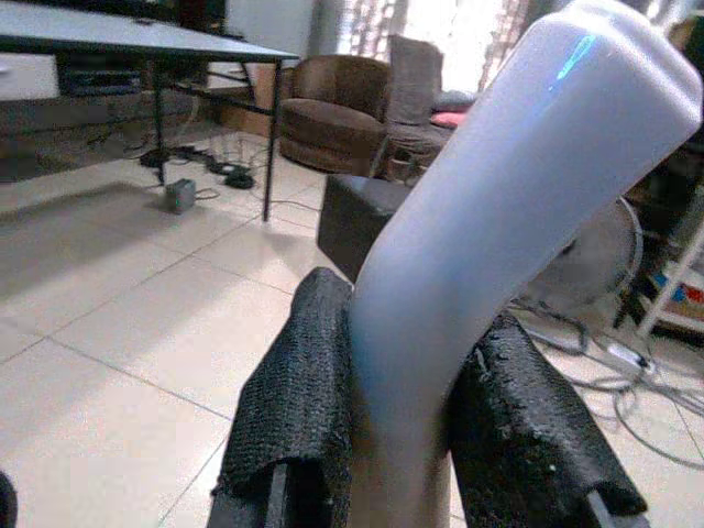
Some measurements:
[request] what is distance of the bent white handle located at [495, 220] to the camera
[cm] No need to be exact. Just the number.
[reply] 6
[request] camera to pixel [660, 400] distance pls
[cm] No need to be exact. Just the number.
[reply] 117
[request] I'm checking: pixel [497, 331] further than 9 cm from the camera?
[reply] no
